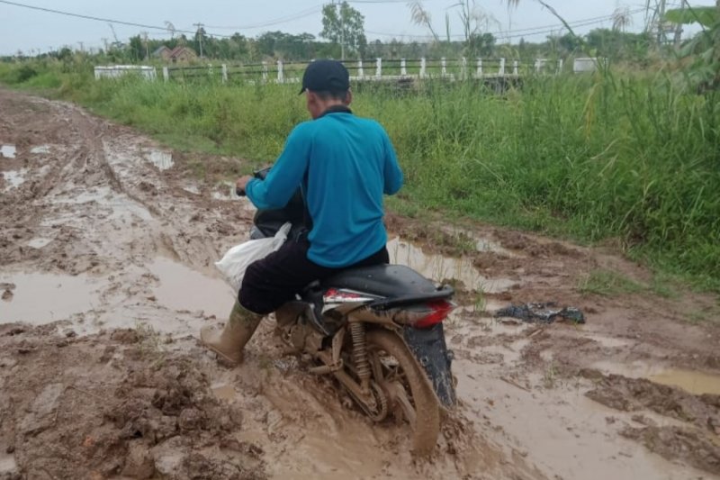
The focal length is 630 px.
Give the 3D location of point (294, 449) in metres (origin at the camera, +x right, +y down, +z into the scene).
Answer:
(-0.31, 1.01, 3.02)

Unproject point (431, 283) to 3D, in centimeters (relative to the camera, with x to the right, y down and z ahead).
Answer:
(33, 20, 288)

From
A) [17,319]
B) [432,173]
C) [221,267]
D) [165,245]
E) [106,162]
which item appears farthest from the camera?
[106,162]

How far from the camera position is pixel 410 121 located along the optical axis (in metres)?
9.09

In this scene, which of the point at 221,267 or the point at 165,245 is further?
the point at 165,245

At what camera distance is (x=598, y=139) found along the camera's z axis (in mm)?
6734

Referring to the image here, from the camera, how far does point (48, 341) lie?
4.02 meters

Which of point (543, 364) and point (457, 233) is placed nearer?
point (543, 364)

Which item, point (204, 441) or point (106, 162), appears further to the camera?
point (106, 162)

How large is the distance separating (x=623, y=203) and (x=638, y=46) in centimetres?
150

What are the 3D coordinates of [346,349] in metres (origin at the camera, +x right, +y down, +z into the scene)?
(-0.07, 0.57, 3.29)

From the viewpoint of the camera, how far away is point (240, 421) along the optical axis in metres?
3.21

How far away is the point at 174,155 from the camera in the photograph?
10.5 metres

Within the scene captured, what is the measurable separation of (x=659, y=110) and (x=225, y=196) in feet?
16.6

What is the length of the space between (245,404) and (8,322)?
2128mm

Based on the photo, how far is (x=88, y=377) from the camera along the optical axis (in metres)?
3.49

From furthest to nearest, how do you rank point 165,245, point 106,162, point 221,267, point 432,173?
1. point 106,162
2. point 432,173
3. point 165,245
4. point 221,267

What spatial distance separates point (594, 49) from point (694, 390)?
3.83 metres

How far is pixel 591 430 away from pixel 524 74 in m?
5.54

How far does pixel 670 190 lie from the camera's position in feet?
18.6

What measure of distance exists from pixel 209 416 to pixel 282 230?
3.40 feet

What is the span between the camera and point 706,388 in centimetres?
370

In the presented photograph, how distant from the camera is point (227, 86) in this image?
14883mm
